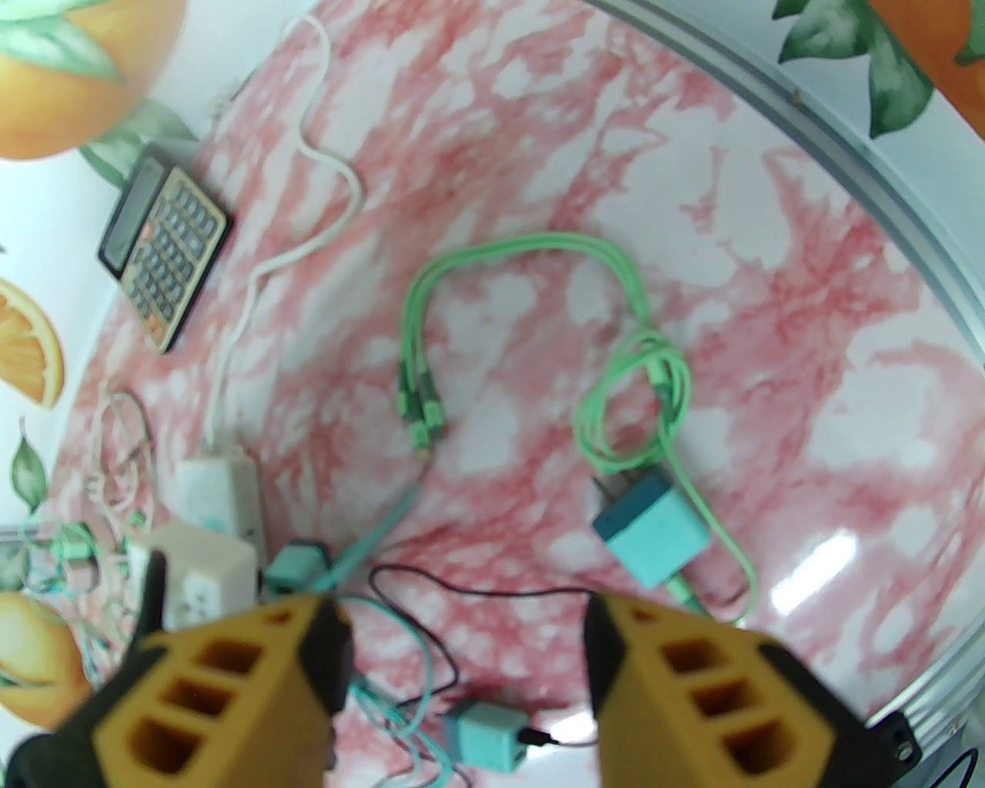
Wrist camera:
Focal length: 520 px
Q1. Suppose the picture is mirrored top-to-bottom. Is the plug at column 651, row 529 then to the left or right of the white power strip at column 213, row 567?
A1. Right.

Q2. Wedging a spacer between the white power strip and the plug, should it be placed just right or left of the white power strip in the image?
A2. Right.

